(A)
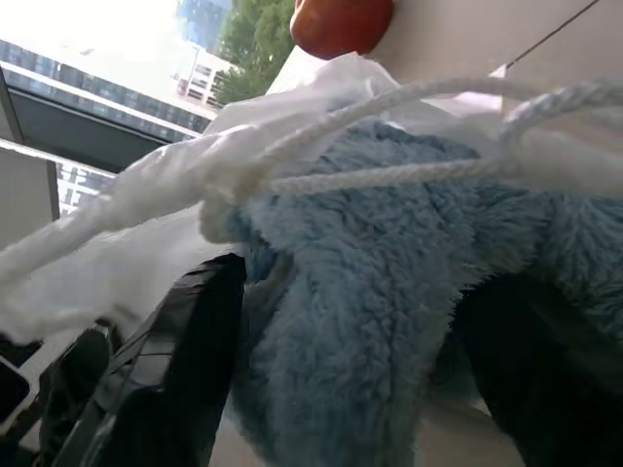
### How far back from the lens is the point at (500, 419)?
6.9 centimetres.

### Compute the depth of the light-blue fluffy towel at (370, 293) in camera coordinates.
6.3 centimetres.

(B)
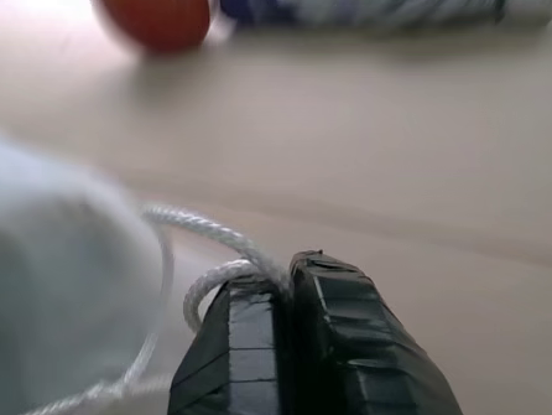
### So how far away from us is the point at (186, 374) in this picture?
6.2 centimetres.

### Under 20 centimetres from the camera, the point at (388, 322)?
Yep.

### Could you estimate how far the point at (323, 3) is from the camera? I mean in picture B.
36.3 centimetres.

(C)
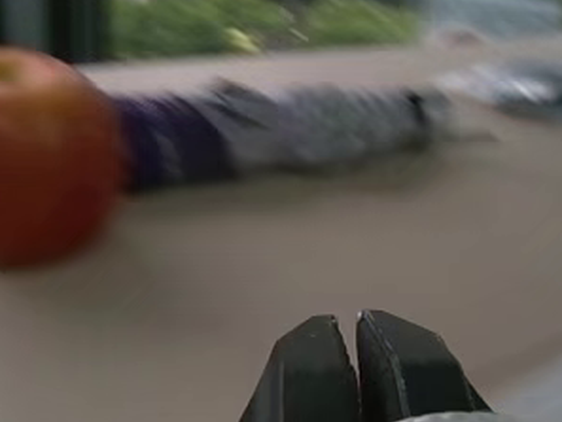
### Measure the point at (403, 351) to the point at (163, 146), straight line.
31.4 centimetres.

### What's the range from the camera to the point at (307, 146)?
41.6 centimetres.

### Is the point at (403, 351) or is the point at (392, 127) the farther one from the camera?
The point at (392, 127).

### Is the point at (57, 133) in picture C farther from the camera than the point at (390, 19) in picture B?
Nope.

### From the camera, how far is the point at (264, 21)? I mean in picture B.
40.0 centimetres.

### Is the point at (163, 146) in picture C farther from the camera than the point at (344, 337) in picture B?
Yep.

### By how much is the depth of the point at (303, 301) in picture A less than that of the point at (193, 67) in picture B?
33.4 centimetres.

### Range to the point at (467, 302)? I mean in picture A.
7.4 centimetres.

